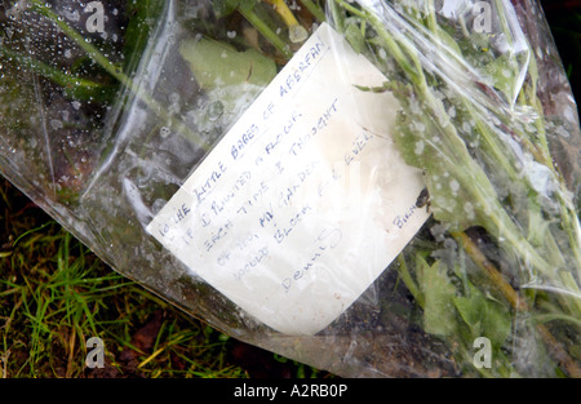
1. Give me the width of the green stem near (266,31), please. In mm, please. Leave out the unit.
4
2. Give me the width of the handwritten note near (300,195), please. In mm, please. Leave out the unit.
90
